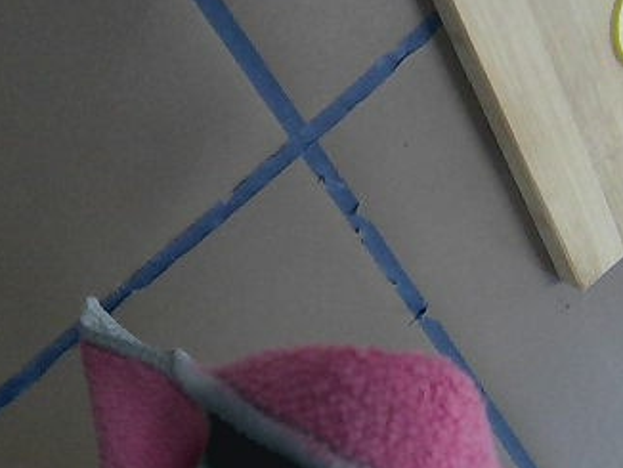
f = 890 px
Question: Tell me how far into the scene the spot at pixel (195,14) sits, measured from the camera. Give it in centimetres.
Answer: 36.4 cm.

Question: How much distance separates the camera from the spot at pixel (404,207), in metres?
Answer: 0.445 m.

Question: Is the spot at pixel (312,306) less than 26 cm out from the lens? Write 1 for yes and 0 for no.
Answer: 0

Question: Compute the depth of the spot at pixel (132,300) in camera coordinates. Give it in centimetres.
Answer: 39.3 cm.

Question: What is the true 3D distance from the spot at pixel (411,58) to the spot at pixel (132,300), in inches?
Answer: 6.7 in.

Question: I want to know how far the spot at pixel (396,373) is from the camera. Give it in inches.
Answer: 6.2 in.

